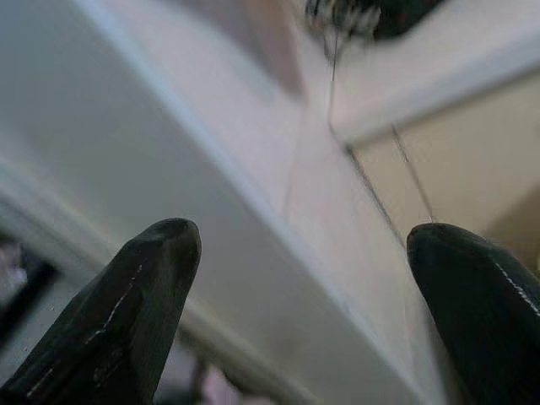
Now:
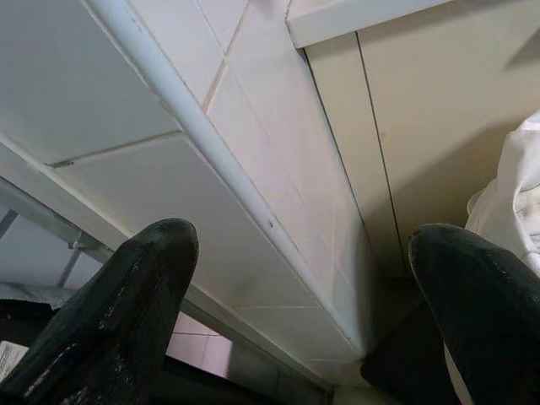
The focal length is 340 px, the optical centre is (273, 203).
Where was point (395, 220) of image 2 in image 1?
hidden
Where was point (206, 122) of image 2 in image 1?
[285, 228]
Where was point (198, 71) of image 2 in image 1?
[276, 190]
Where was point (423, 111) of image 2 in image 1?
[470, 185]
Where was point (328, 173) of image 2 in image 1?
[390, 252]
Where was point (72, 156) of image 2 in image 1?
hidden
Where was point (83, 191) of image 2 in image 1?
hidden
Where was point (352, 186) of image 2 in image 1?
hidden
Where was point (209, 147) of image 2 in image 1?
[289, 246]
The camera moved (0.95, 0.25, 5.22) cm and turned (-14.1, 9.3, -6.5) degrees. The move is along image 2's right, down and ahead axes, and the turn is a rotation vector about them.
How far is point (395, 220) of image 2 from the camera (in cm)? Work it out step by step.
Same point in image 1: hidden, so can't triangulate
Depth by eye ≈ 65.9 cm
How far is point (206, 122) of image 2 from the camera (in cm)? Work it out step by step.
Same point in image 1: (285, 228)
Lens distortion: small
Corrected for the turn = (285, 228) rotated by (14.1, -9.3, 6.5) degrees = (231, 142)
Disparity in x = 231 - 206 = 25 px
Pixels from centre = 231 - 273 = -42 px
Depth = (focal length × move right - pixels from centre × move ahead) / disparity = (340 × 0.95 - (-42) × 5.22) / 25 = (323 - (-219.24)) / 25 = 542.24 / 25 = 21.7 cm
